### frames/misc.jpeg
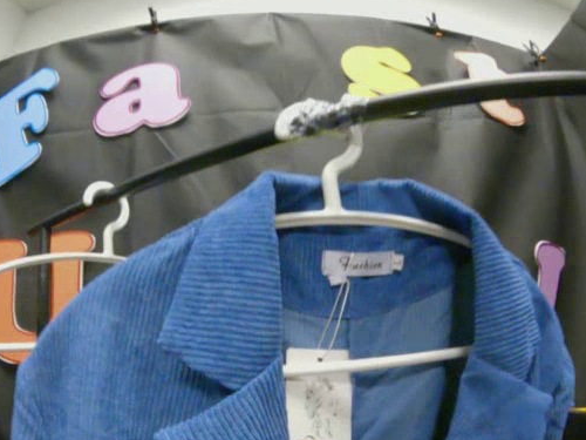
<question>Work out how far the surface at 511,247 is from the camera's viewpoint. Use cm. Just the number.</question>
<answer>68.6</answer>
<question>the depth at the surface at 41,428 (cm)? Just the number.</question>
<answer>13.9</answer>
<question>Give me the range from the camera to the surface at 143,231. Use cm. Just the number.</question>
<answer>62.2</answer>
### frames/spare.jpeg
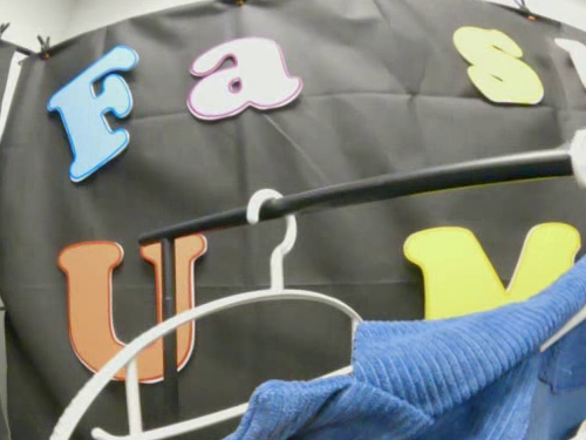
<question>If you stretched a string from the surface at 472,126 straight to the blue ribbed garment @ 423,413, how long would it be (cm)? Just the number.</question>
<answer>61.5</answer>
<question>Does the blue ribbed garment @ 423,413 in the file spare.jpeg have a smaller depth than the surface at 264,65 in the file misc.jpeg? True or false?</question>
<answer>true</answer>
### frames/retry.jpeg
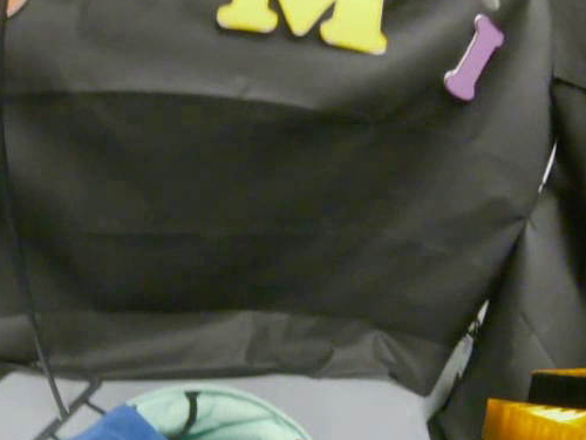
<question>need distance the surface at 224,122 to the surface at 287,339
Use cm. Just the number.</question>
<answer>68.9</answer>
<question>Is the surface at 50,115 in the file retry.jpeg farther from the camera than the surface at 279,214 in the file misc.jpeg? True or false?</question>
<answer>true</answer>
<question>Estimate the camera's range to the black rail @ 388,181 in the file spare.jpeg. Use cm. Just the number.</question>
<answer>23.5</answer>
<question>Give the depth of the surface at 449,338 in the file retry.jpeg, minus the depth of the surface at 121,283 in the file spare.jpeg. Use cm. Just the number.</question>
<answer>54.7</answer>
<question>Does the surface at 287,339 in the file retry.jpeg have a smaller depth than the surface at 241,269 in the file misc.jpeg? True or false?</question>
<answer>false</answer>
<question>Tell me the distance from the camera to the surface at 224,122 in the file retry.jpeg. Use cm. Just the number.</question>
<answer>69.5</answer>
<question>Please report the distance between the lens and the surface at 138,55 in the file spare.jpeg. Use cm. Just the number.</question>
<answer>70.6</answer>
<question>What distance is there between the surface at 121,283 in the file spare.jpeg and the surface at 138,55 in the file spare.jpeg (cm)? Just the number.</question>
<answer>55.9</answer>
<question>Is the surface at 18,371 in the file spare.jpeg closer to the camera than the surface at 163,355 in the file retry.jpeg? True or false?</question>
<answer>true</answer>
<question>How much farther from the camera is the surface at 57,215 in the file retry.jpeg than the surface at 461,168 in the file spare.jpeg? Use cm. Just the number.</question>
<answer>44.8</answer>
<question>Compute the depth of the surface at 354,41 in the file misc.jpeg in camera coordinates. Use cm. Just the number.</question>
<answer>81.4</answer>
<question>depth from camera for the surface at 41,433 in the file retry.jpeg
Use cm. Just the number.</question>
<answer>54.6</answer>
